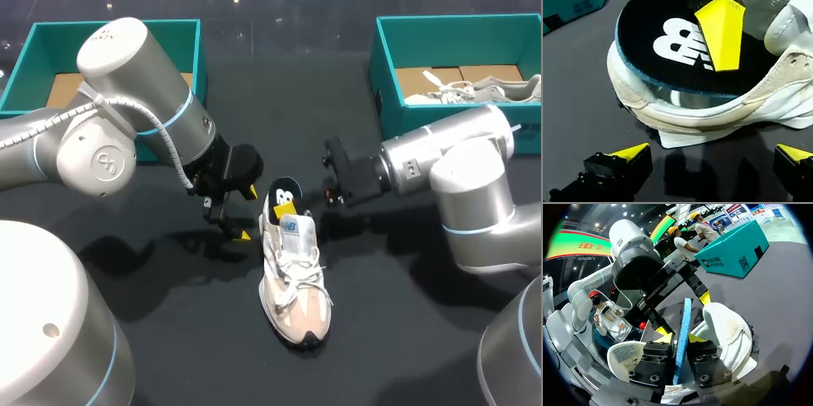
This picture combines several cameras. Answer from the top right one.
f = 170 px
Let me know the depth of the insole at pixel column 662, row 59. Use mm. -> 83
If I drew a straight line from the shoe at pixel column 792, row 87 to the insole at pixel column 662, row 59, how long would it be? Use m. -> 0.083
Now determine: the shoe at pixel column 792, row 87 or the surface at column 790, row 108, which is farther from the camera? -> surface at column 790, row 108
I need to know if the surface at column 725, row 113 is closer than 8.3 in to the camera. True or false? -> true
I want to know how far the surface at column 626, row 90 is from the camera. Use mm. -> 100
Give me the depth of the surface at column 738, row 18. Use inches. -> 3.1
